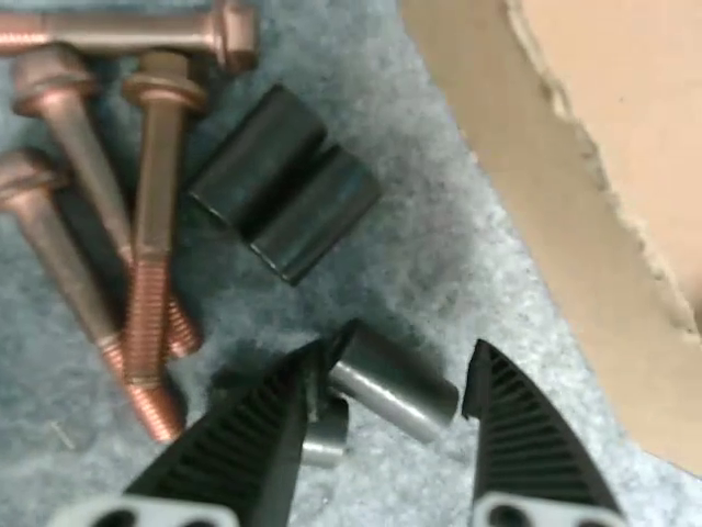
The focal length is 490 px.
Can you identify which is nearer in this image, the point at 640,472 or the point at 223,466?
the point at 223,466

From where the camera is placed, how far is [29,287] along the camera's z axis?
119 mm

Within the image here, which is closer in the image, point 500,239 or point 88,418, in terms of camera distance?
point 88,418

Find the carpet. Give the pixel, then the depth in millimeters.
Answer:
[439,276], 140 millimeters

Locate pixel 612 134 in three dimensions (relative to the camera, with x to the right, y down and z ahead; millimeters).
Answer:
(75, -39, 150)

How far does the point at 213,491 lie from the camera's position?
79 millimetres

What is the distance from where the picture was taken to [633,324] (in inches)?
4.60

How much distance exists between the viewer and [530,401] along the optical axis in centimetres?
10.0

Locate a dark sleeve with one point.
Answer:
[389,387]

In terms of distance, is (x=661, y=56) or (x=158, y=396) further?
(x=661, y=56)

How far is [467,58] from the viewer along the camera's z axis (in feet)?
0.393

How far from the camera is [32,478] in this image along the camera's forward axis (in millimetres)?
119

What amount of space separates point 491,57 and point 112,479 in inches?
5.31

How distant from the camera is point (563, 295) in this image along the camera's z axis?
141 millimetres

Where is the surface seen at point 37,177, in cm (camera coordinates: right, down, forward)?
(-7.2, -1.9, 11.0)

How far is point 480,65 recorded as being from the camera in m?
0.116

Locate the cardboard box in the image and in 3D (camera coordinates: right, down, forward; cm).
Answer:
[516, 187], at (4.0, -2.0, 13.2)

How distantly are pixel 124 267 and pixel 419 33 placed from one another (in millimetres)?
98

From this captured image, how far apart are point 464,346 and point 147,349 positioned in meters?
0.083

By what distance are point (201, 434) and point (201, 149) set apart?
0.072 metres
